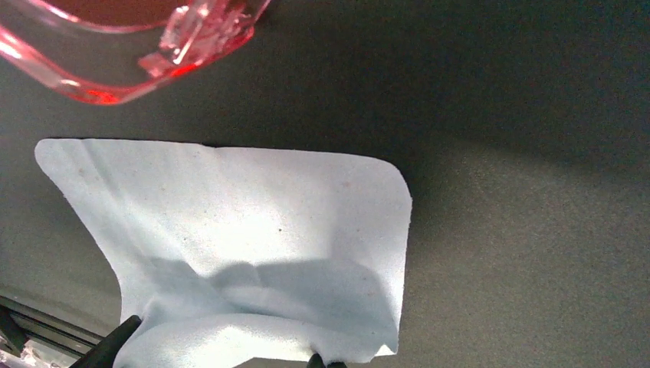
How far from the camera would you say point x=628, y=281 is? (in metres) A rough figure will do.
Approximately 0.08 m.
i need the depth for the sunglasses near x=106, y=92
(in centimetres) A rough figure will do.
10 cm.
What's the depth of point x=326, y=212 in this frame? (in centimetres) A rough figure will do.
Approximately 10 cm.
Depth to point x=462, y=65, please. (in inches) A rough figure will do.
The depth is 3 in.
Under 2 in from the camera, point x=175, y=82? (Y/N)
N.
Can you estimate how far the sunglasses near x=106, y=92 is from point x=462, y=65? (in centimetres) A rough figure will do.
About 10 cm, straight-line.
